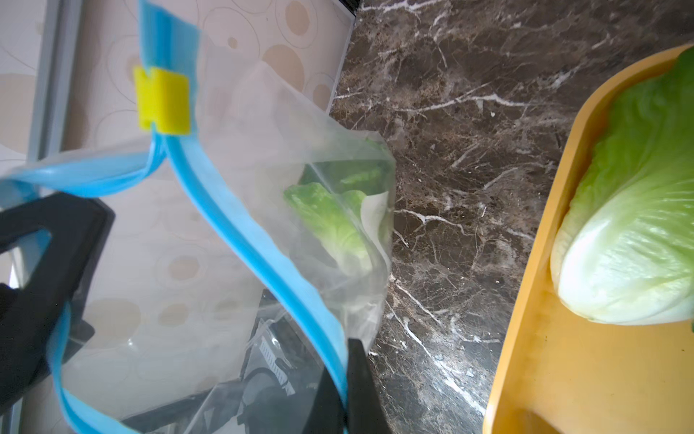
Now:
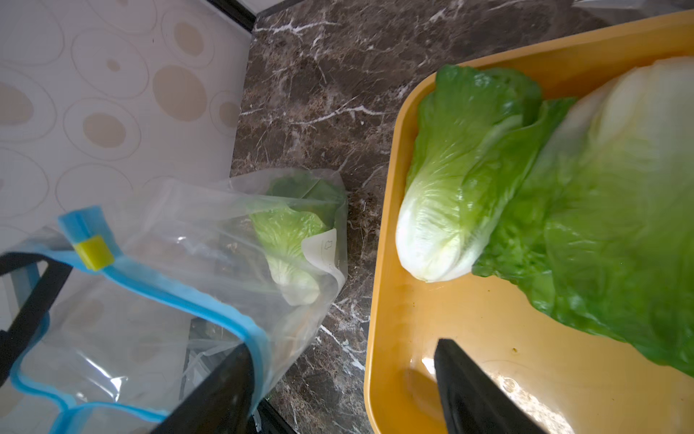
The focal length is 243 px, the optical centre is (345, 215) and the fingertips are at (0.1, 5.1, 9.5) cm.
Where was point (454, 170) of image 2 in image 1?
out of view
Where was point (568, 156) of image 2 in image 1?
out of view
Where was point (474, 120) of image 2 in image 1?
out of view
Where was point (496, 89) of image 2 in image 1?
out of view
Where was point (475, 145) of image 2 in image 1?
out of view
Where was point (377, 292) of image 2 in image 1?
[519, 318]
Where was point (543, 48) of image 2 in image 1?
out of view
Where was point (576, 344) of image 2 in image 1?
out of view
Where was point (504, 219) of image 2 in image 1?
out of view
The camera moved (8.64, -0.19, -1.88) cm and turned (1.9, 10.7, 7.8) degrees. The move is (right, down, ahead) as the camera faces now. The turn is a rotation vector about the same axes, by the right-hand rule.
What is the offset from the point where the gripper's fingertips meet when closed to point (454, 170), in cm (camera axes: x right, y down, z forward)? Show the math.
In image 1: out of view, so can't triangulate
Depth ~ 18.9 cm
Right of the camera ~ 8.5 cm
Down from the camera ~ -3.3 cm
From the fingertips = (right, down, depth) - fingertips = (8.5, -3.3, 18.9) - (0.1, 5.1, 9.5) = (8.4, -8.4, 9.4) cm
Between the fingers? no
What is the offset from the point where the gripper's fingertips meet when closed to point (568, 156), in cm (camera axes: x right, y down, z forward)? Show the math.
In image 1: out of view, so can't triangulate
Depth ~ 17.0 cm
Right of the camera ~ 15.7 cm
Down from the camera ~ -3.9 cm
From the fingertips = (right, down, depth) - fingertips = (15.7, -3.9, 17.0) - (0.1, 5.1, 9.5) = (15.6, -9.0, 7.5) cm
Between the fingers? no
